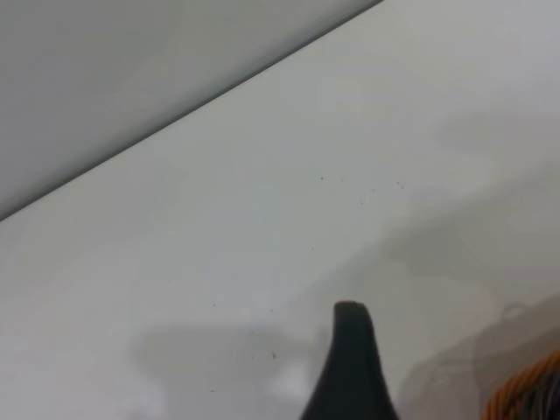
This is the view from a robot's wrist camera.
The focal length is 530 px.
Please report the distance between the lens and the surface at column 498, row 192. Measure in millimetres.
Close to 413 millimetres.
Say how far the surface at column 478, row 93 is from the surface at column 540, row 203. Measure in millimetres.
Close to 102 millimetres.
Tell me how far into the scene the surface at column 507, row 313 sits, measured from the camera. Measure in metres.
About 0.384 metres.
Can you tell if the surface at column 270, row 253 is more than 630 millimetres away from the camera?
no
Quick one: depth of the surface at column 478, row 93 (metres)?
It's 0.441 metres away.
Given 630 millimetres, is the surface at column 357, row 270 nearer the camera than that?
yes
